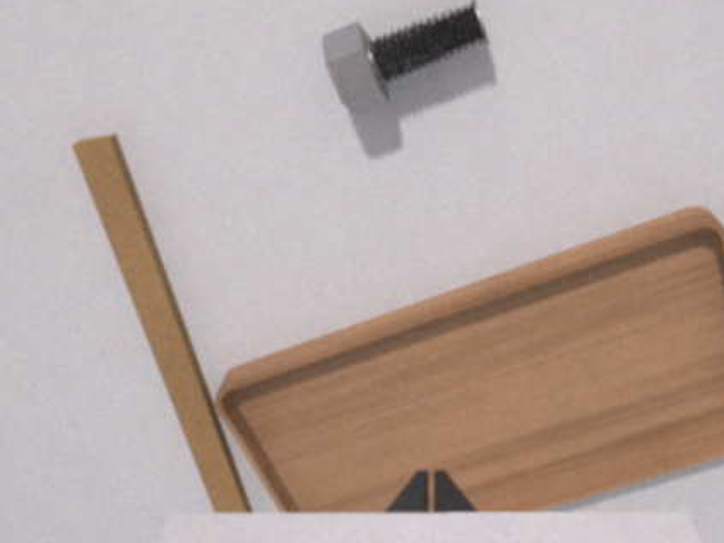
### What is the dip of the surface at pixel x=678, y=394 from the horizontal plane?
0°

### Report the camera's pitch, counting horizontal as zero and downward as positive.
65°

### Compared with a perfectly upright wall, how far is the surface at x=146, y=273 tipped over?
89°

